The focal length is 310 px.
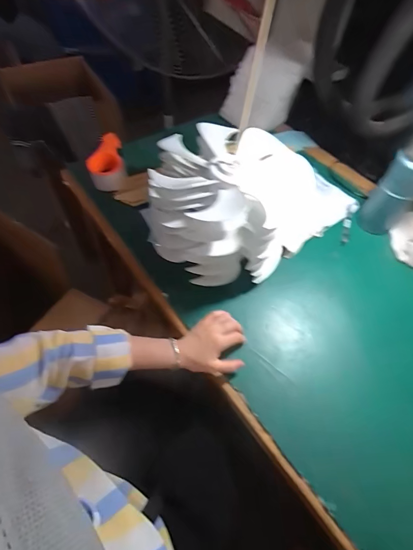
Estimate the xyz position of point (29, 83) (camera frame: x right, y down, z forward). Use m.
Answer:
(-0.651, -0.705, 1.138)

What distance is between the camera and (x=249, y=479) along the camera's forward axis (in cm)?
50.4

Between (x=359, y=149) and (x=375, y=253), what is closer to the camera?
(x=375, y=253)

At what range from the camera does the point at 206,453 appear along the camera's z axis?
1.736ft

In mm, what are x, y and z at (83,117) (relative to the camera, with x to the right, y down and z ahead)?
(-416, -533, 1049)

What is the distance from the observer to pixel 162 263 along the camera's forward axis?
0.66 metres

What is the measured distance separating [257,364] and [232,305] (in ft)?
0.41

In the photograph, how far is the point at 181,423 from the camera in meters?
0.55

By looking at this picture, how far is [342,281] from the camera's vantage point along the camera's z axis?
0.67 meters

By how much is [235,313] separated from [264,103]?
2.047 ft

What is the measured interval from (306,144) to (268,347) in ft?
2.17

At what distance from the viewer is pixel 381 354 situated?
0.61 m

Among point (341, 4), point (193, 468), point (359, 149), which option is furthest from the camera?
point (359, 149)

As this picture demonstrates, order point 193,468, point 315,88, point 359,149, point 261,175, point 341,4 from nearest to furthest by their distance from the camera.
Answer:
point 193,468
point 261,175
point 341,4
point 315,88
point 359,149

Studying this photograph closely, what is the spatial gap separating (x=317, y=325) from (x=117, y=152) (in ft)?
2.07

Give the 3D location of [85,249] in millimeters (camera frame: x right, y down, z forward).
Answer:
(-401, -85, 1027)

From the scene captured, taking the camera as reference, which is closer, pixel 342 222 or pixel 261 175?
pixel 261 175

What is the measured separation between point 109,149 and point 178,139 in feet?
0.90

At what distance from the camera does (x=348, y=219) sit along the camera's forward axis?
2.454ft

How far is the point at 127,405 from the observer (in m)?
0.55

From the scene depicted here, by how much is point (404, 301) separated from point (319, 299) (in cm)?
18.5

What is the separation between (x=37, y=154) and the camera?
3.313ft

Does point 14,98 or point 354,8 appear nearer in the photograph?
point 354,8
